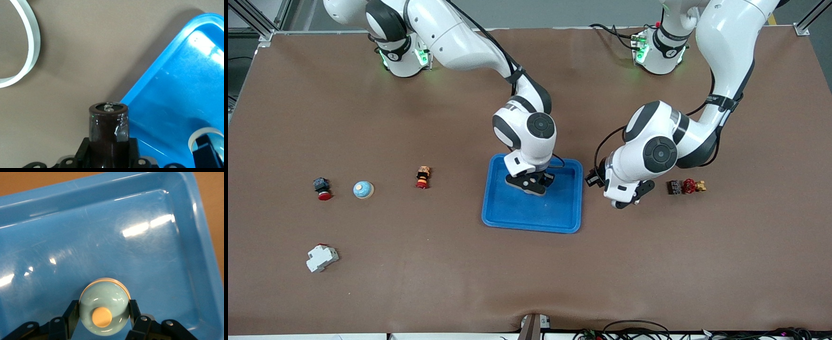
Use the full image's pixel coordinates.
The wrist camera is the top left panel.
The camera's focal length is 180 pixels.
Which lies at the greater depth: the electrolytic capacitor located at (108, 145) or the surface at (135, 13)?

the surface at (135, 13)

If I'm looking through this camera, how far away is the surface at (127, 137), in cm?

about 13.3 cm

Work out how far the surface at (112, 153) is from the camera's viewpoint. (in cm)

about 12.6 cm

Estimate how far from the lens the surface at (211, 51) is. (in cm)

about 27.3 cm

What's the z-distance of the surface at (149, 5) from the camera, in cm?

about 25.3 cm

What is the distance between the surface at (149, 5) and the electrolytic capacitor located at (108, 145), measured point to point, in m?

about 0.207 m

